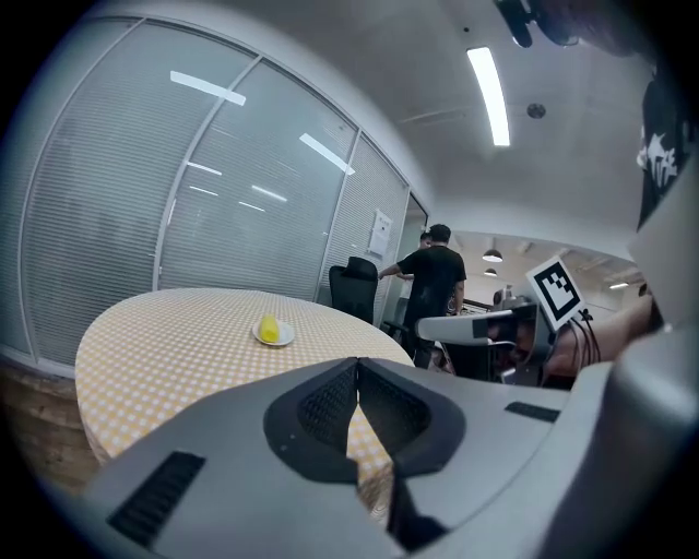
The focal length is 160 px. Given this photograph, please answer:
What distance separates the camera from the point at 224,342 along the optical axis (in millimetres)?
327

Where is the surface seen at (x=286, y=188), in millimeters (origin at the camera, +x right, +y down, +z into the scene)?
(-424, -600, 966)

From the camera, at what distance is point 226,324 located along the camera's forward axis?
16.07 inches

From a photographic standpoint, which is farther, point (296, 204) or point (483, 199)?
point (483, 199)

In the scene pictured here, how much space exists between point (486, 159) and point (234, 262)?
379.5 cm

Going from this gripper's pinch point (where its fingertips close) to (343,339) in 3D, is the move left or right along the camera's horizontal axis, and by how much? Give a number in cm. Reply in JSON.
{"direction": "left", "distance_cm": 3.5}

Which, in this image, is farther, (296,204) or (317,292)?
(317,292)

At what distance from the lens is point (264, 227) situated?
931 millimetres

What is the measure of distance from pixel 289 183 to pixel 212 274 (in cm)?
74.3

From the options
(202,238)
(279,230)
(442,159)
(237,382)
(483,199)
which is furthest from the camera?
(442,159)

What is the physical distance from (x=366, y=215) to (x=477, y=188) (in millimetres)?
2358

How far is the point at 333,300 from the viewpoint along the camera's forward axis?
1.204 metres

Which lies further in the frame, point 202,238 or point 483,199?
point 483,199

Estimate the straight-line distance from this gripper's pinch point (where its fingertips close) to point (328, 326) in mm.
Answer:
543

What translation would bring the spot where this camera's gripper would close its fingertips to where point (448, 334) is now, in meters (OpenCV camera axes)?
(0.094, 0.005, 0.044)

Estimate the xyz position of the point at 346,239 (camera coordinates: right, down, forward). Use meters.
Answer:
(-0.039, -0.349, 1.425)

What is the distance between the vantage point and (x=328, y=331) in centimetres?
58.8

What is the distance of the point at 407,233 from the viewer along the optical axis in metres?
2.484

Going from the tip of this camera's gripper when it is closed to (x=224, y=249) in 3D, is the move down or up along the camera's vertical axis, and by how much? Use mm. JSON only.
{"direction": "up", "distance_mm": 222}

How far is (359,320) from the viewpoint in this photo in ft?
2.655

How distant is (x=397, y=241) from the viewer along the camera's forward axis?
200.5cm

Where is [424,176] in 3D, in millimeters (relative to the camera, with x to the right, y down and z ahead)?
(1167, -1648, 2261)

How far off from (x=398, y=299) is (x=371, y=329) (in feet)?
6.427

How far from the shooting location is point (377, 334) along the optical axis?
66.1 cm

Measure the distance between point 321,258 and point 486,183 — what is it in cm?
307.8

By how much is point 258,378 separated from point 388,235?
1829 mm

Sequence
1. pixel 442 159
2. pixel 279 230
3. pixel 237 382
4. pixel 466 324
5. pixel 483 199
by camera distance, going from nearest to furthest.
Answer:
pixel 466 324
pixel 237 382
pixel 279 230
pixel 483 199
pixel 442 159
